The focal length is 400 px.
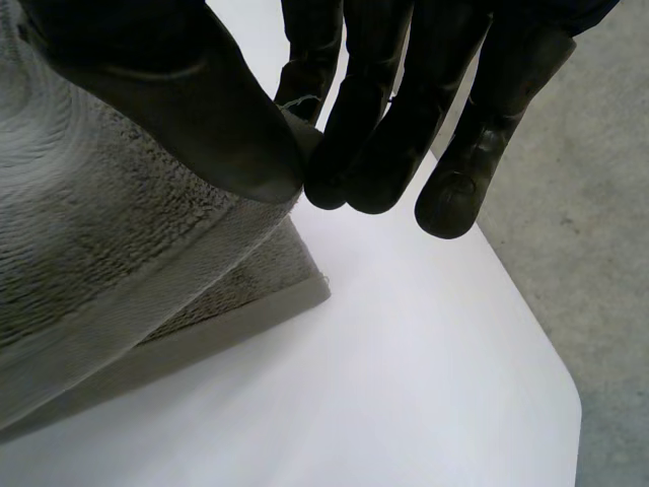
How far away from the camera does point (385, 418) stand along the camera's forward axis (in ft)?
0.951

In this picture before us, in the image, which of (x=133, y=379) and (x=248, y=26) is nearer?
(x=133, y=379)

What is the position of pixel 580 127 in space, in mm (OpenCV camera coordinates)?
(336, -146, 513)

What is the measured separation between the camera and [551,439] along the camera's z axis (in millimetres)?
456

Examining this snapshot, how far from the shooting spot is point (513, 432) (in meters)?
0.406

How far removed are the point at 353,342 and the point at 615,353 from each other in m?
0.467

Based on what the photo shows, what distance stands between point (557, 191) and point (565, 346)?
233 mm

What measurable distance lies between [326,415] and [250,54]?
1.163 feet

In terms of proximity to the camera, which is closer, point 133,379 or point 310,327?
point 133,379

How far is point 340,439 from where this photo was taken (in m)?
0.255

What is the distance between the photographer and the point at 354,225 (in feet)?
1.292

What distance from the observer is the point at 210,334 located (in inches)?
9.11

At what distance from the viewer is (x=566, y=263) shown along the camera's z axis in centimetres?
56.1

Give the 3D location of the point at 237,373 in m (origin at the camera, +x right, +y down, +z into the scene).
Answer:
(-0.048, 0.077, 0.230)

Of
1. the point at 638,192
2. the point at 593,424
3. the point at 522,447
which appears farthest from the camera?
the point at 593,424

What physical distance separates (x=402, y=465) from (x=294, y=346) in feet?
0.381

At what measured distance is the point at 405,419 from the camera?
30.2cm
